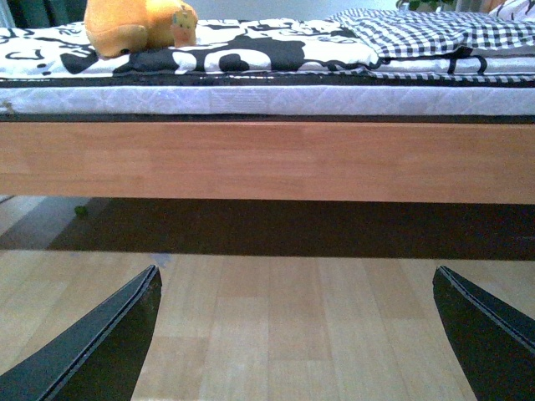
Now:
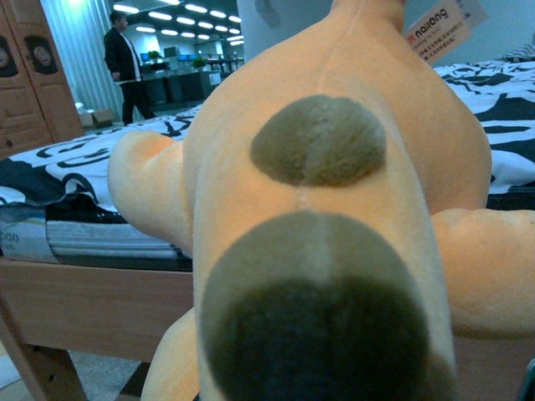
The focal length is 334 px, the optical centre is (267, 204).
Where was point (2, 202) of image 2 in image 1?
out of view
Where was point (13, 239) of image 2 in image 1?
out of view
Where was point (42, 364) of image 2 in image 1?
out of view
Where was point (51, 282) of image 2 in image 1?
out of view
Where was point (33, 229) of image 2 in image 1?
out of view
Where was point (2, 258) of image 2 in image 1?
out of view
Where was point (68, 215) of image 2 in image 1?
out of view
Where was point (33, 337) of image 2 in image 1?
out of view
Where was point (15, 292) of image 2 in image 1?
out of view
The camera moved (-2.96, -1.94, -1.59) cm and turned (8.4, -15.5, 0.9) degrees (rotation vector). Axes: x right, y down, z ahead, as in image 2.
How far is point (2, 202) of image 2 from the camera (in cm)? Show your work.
Same point in image 1: out of view, so can't triangulate
Estimated depth ≈ 43.5 cm
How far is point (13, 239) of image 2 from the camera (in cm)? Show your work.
Same point in image 1: out of view, so can't triangulate
Estimated depth ≈ 45.4 cm
